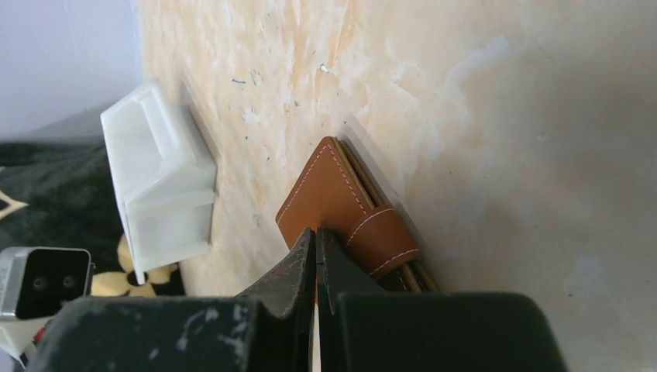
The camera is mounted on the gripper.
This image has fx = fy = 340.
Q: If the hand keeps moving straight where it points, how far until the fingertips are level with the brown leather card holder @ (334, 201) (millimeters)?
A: 6 millimeters.
